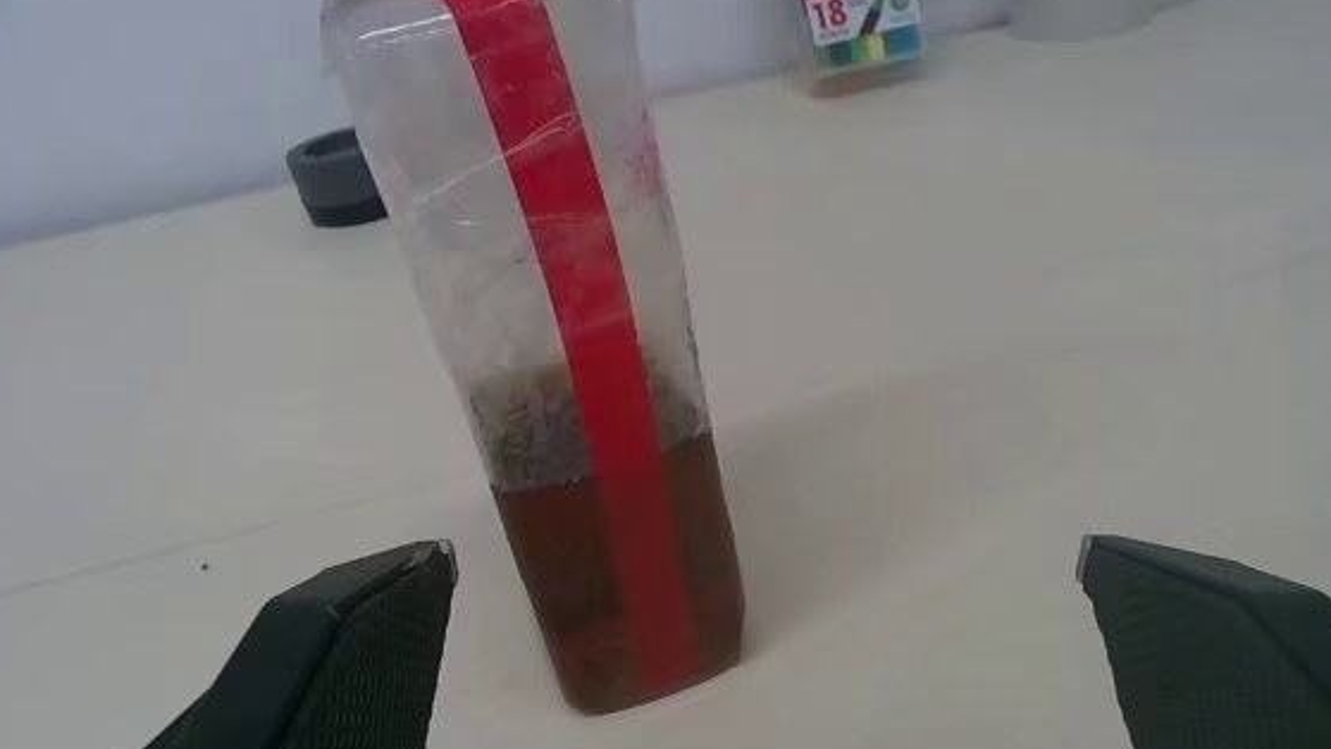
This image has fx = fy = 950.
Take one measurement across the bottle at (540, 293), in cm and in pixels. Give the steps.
Actual size ≈ 4.6 cm
Edges: (428, 314), (684, 267)
Size in pixels = √((684 - 428)² + (314 - 267)²) = 260 px
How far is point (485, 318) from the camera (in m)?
0.164
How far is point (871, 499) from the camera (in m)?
0.240
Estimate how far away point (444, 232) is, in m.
0.156
